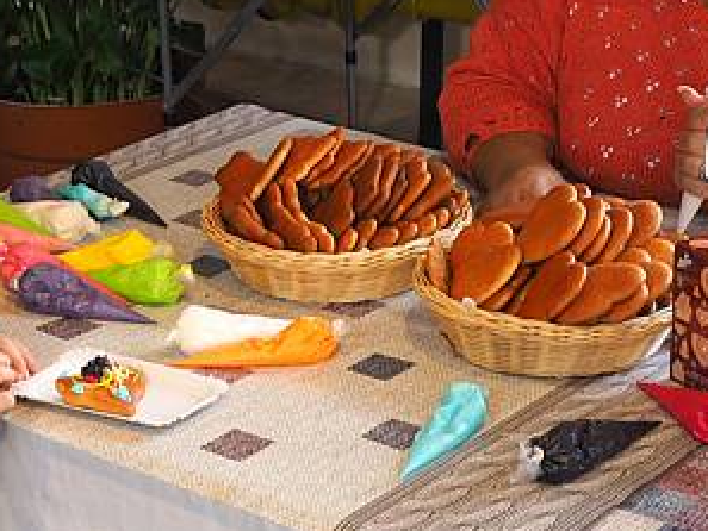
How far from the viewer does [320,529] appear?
164 centimetres

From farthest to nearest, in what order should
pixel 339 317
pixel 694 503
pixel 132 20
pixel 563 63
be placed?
pixel 132 20, pixel 563 63, pixel 339 317, pixel 694 503

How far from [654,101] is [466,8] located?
2.00 m

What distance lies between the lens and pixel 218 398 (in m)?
1.84

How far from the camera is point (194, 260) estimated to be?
7.09ft

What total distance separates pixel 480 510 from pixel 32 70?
2.90m

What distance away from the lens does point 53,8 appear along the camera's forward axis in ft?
14.3

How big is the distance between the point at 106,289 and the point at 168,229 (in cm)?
19

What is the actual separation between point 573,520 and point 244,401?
362mm

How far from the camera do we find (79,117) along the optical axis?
4.37 meters

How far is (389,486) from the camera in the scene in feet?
5.53

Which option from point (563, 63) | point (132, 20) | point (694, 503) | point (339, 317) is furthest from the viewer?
point (132, 20)

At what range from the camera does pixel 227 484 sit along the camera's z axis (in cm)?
170

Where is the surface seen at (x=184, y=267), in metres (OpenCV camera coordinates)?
(-0.17, 0.00, 2.12)

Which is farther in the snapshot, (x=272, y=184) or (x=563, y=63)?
(x=563, y=63)

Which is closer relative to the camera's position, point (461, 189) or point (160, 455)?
point (160, 455)

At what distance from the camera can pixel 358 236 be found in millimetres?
2028

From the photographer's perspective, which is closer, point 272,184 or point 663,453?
point 663,453

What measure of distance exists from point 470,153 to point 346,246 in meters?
0.45

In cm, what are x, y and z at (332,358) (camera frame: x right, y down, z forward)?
(-2, 9, 192)

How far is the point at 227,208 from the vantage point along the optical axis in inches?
82.0

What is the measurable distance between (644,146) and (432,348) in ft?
1.86

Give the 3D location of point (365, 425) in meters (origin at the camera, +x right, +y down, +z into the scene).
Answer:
(0.01, 0.14, 1.79)
